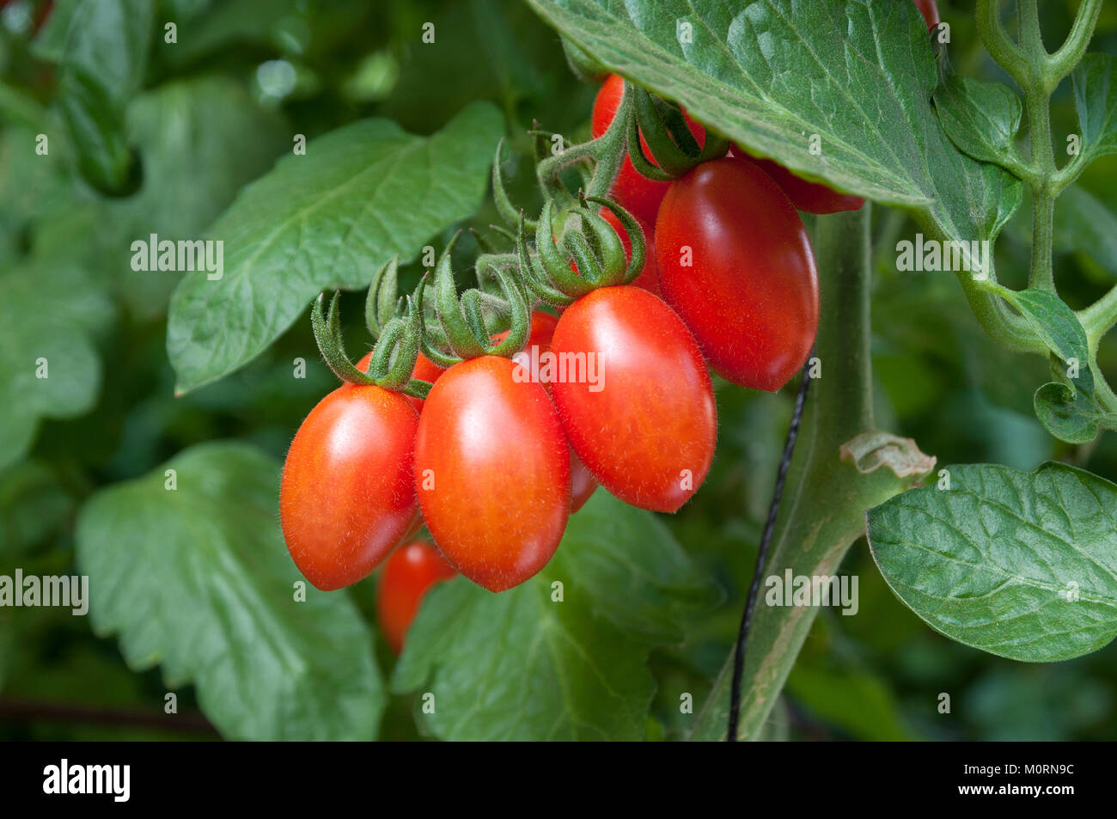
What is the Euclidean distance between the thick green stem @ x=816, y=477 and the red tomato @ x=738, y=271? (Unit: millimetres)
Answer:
That's roughly 64 millimetres.
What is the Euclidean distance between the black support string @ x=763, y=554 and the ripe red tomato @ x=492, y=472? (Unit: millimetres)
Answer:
That's roughly 79 millimetres.
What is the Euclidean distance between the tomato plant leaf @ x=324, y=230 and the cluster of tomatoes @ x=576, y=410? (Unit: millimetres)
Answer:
That's roughly 80 millimetres.
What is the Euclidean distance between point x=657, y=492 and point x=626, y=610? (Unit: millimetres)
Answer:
That's roughly 110 millimetres.
